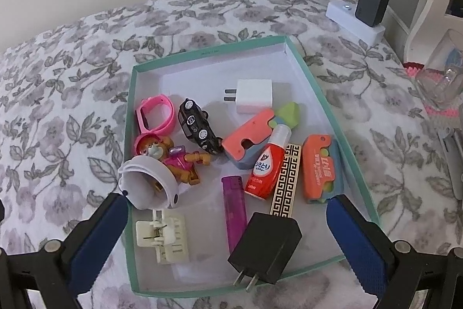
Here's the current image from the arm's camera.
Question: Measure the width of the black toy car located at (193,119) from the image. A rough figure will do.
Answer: 3 centimetres

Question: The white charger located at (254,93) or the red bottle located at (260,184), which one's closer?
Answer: The red bottle

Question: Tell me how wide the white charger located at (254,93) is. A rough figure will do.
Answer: 4 centimetres

